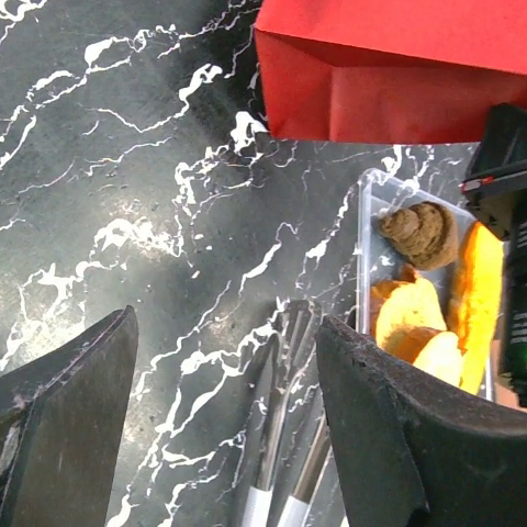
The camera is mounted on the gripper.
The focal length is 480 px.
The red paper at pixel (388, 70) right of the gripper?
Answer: Yes.
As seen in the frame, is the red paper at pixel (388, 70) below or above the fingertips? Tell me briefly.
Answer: The red paper at pixel (388, 70) appears above the fingertips in the frame.
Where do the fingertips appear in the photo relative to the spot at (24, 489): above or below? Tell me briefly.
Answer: In the photo, the fingertips are above the spot at (24, 489).
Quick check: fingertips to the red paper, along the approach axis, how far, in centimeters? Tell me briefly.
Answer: 22.8 cm from the fingertips.
